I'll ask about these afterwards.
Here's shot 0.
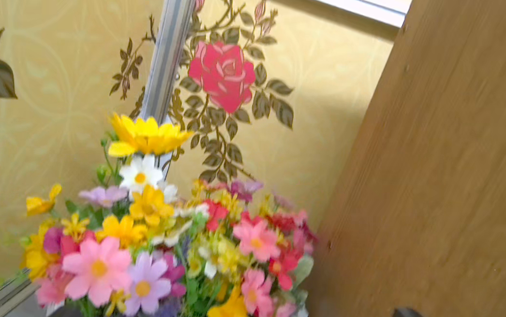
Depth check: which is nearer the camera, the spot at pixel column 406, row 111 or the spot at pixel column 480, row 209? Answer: The spot at pixel column 480, row 209.
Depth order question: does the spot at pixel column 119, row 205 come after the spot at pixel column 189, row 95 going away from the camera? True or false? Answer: False.
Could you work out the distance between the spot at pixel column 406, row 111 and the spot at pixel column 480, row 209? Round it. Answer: ~9 cm.
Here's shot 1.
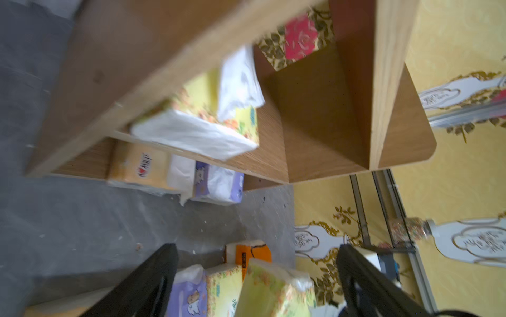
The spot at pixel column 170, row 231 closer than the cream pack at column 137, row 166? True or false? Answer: False.
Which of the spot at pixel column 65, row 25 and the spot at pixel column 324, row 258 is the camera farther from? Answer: The spot at pixel column 324, row 258.
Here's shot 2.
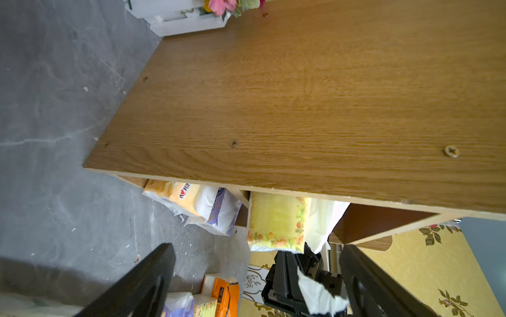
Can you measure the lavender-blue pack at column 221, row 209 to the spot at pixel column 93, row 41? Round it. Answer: ~27 cm.
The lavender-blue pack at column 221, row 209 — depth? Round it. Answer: ~32 cm.
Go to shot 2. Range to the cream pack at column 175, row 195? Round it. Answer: ~23 cm.
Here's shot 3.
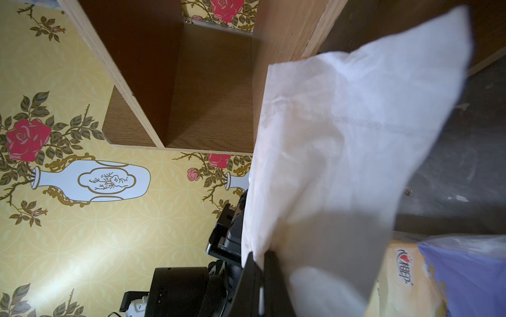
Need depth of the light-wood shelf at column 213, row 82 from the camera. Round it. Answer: ~34 cm.
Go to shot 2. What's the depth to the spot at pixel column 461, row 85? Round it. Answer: ~13 cm.
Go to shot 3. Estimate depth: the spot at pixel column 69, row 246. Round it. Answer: ~58 cm.
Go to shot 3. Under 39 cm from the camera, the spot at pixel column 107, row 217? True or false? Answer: False.
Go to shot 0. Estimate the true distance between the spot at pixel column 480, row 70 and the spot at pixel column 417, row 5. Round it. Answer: ~10 cm.
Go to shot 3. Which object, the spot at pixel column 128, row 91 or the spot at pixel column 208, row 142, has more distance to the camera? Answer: The spot at pixel column 208, row 142.
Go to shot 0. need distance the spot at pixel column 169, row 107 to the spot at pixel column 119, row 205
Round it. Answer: ~41 cm.
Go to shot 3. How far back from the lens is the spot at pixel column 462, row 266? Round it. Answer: ~13 cm.
